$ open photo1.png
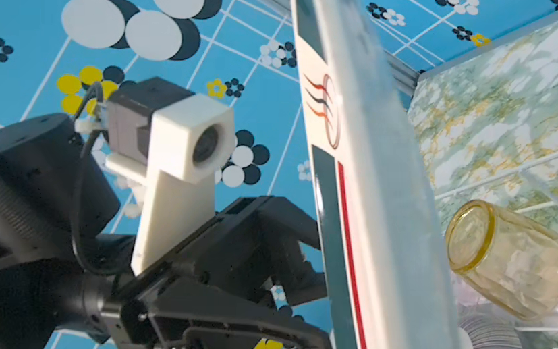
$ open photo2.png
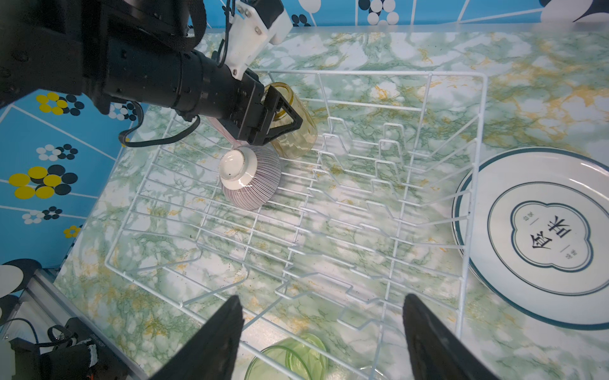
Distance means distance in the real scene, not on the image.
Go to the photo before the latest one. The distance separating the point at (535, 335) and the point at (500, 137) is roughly 10 in.
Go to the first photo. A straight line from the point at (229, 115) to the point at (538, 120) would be 16 in long.
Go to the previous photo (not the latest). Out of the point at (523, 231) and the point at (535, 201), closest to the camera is the point at (523, 231).
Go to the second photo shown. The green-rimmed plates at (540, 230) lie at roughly 10 in from the camera.
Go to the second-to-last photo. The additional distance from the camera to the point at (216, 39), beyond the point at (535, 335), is 19 in.
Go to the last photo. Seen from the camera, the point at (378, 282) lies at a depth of 12 in.
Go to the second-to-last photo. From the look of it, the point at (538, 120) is 19 in from the camera.
